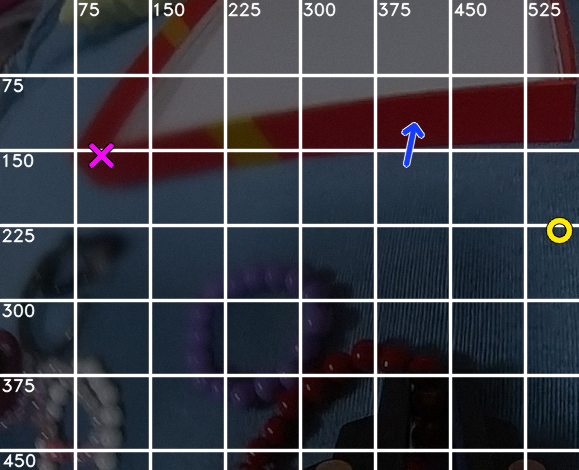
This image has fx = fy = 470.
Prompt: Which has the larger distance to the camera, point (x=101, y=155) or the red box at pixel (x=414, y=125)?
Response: That would be point (x=101, y=155).

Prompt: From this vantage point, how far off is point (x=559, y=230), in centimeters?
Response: I'd estimate 13.4 cm.

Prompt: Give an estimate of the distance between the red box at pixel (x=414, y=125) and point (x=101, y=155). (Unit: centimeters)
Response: 17.1 cm

